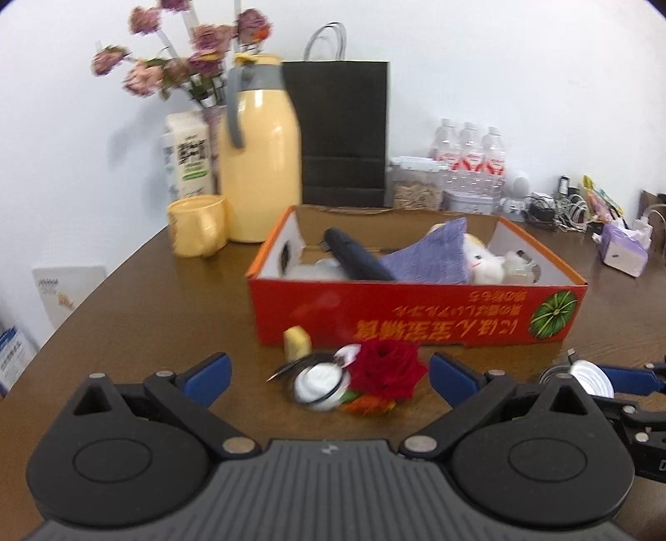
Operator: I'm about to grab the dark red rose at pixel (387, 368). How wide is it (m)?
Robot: ~0.052 metres
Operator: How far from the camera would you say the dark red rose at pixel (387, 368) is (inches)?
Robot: ~8.4 inches
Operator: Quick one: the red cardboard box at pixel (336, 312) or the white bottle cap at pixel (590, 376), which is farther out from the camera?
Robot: the red cardboard box
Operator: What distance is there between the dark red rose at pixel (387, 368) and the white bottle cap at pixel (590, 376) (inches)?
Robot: ~5.8 inches
